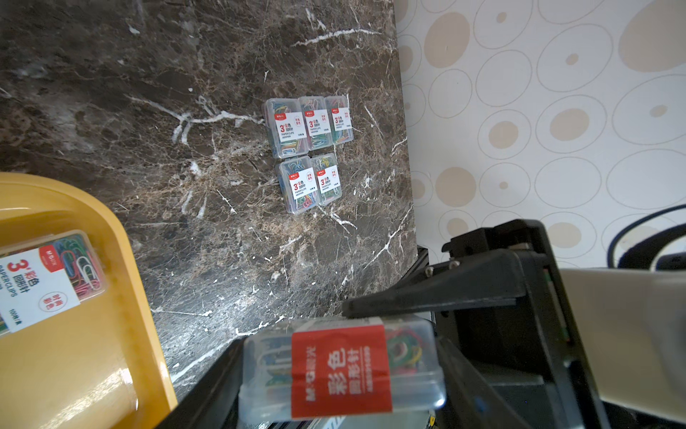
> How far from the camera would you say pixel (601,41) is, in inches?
The depth is 17.0 in.
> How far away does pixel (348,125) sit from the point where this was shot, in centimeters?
I'd estimate 41.3 cm.
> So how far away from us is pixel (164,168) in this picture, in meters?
0.239 m, roughly.
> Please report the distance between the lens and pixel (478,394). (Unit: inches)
Approximately 2.6 in.
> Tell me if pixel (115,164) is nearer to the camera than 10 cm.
no
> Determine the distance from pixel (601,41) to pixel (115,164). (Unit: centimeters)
Approximately 74.9 cm.
